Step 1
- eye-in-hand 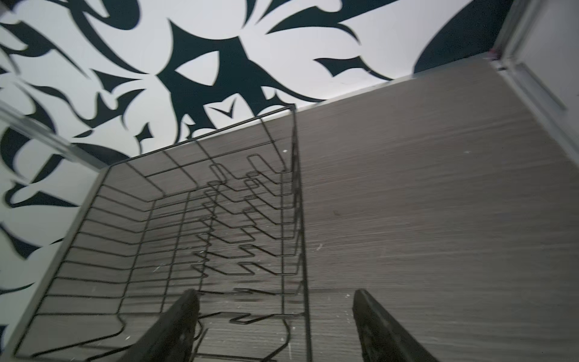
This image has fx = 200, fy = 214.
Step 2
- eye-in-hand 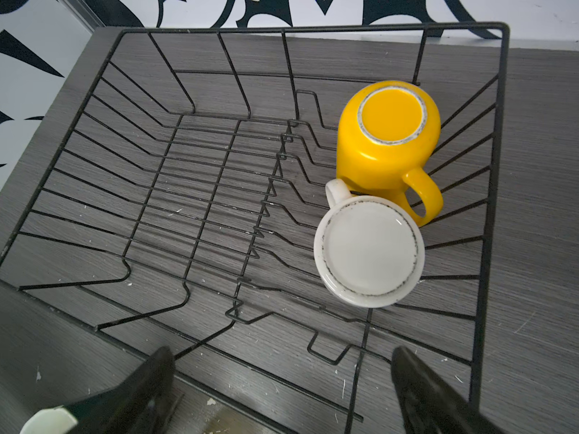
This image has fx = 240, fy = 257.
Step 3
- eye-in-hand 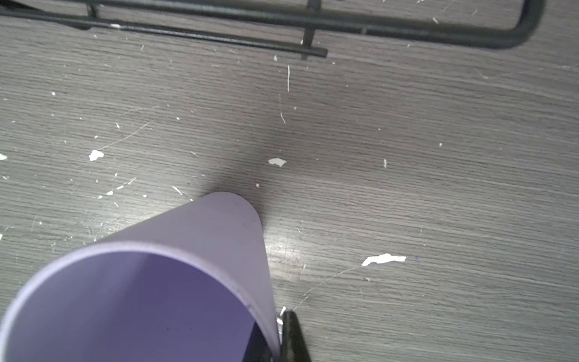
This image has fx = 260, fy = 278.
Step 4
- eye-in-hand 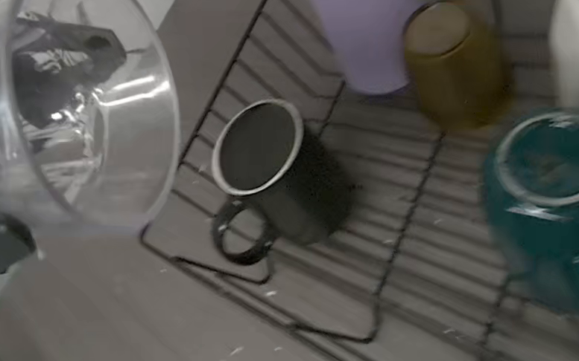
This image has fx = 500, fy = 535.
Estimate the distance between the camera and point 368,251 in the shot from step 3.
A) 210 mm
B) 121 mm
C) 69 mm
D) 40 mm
A
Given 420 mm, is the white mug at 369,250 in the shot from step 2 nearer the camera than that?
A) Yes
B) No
A
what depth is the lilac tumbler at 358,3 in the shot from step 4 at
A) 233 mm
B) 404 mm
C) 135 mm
B
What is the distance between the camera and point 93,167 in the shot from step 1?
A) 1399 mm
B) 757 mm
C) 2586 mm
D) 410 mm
B
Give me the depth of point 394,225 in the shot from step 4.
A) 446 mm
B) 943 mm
A
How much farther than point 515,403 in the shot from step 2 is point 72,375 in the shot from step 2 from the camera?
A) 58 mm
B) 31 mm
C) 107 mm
C
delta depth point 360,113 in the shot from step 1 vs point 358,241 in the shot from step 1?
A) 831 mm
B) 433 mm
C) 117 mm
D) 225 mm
C
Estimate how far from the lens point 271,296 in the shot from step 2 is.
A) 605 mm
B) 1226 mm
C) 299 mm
C
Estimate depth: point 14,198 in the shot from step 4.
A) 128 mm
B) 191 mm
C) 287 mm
A
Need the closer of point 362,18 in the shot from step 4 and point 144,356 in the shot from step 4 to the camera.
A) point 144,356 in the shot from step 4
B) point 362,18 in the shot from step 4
B
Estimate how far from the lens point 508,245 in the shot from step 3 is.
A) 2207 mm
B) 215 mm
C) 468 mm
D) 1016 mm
B
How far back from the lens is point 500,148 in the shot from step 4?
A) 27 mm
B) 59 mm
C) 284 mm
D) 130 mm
C
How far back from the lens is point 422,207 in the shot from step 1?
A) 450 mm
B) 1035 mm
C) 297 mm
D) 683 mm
C
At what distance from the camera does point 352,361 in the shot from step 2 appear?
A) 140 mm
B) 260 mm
B
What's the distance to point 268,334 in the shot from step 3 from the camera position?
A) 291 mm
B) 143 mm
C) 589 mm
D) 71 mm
D
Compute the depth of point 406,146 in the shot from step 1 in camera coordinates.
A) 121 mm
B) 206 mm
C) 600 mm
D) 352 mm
D
